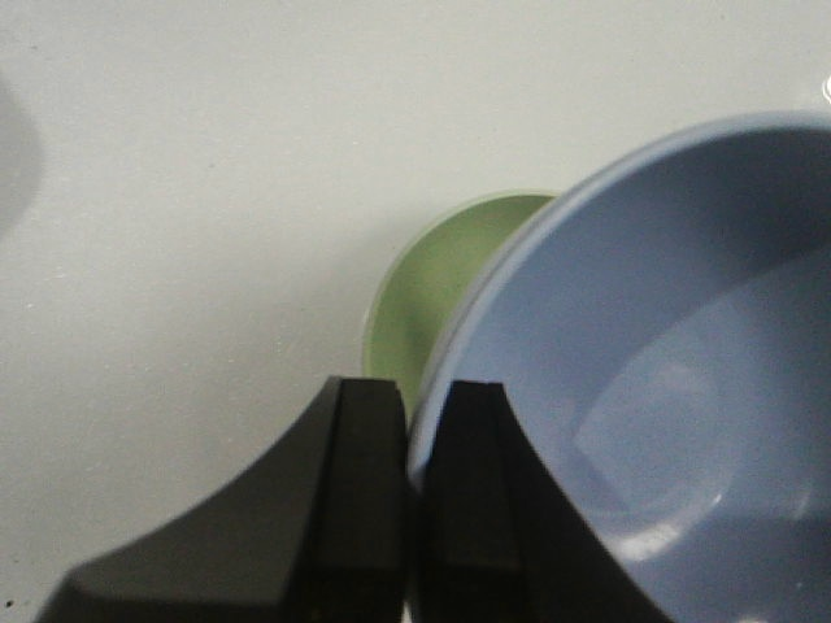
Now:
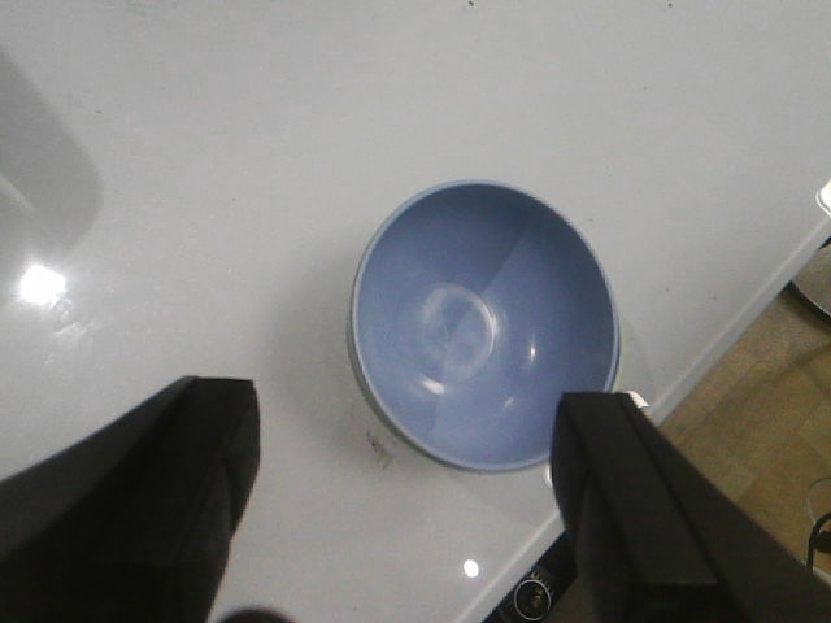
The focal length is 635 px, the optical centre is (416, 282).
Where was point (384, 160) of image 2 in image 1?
[397, 111]
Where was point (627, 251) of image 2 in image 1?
hidden
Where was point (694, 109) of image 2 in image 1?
[778, 42]
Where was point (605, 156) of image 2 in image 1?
[669, 104]
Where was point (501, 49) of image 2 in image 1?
out of view
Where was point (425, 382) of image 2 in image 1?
hidden
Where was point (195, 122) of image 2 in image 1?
[151, 60]
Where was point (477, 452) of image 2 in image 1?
hidden
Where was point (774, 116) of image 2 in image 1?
out of view
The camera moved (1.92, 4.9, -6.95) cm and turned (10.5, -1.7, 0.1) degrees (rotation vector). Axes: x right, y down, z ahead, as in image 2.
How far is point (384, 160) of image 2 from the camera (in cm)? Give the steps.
Match in image 1: (397, 111)
Lens distortion: small
Without the rotation = (397, 111) rotated by (-10.5, 1.7, -0.1) degrees = (416, 231)
Shift in y = 231 − 160 = 71 px
Pixels from centre = 231 − 282 = -51 px
Depth = (focal length × move down − pixels from centre × move ahead) / shift = (635 × 4.9 − (-51) × (-6.95)) / 71 = (3111.5 − 354.45) / 71 = 2757.05 / 71 = 38.8 cm
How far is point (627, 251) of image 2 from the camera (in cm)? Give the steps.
Match in image 1: hidden, so can't triangulate
Depth ≈ 38.4 cm
